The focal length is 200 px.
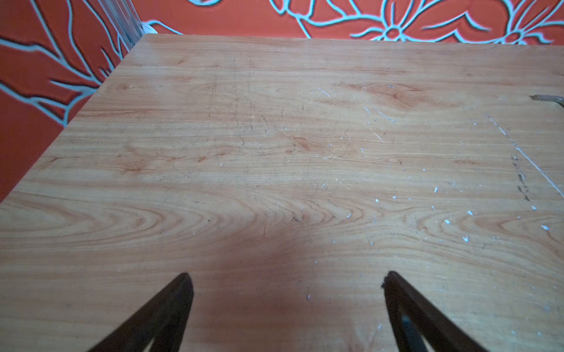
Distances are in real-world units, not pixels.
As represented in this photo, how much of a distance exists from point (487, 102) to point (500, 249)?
21.0cm

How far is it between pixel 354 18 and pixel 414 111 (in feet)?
0.731

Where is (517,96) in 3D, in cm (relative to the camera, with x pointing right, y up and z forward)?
(33.5, 9.8, 28.6)

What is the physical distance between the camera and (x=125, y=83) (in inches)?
11.44

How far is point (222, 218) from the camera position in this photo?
18.4 cm

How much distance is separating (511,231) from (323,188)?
173 millimetres

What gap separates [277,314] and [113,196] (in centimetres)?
18.6

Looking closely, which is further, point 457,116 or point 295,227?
point 457,116

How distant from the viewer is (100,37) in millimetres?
337

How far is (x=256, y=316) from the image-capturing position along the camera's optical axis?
14.5 cm

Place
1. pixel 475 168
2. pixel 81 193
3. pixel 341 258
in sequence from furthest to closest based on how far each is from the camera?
pixel 475 168
pixel 81 193
pixel 341 258

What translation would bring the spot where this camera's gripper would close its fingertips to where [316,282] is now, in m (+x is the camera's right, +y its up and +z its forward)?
(0.025, -0.033, 0.063)

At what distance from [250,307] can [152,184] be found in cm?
14.8

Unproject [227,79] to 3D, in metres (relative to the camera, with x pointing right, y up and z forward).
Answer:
(-0.090, 0.128, 0.301)

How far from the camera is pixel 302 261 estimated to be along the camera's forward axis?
16.5 centimetres

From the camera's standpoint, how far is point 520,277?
0.160m

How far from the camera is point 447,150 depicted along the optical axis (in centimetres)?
23.1

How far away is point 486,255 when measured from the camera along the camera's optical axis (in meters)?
0.169

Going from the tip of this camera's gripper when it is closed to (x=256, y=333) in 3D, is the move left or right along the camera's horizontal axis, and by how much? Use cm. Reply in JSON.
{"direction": "left", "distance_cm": 2.1}

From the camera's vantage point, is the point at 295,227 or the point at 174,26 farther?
the point at 174,26

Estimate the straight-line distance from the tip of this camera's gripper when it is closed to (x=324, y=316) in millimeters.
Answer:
77

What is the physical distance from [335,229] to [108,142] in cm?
27.1

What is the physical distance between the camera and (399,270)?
16.2cm

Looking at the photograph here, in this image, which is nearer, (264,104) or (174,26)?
(264,104)

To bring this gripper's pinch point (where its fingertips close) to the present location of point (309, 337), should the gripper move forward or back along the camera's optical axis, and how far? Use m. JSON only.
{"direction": "forward", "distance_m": 0.045}

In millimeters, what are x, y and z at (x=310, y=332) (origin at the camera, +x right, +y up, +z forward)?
(16, -108, 140)

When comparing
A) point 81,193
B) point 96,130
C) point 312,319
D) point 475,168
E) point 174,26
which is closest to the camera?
point 312,319
